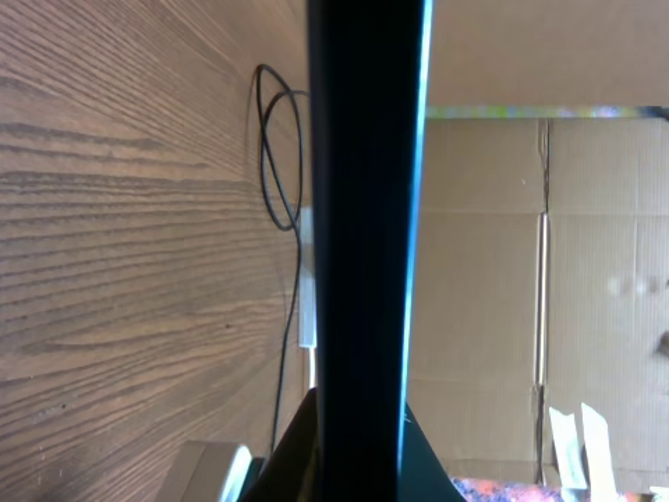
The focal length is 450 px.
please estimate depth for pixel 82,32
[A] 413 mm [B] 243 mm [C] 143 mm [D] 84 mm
B
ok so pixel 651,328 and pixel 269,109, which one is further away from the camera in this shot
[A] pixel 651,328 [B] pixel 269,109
A
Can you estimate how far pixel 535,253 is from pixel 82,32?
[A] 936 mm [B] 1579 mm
A
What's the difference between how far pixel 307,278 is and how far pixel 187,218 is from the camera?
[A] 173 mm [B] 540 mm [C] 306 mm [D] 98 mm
C
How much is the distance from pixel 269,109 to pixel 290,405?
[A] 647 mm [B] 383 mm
B
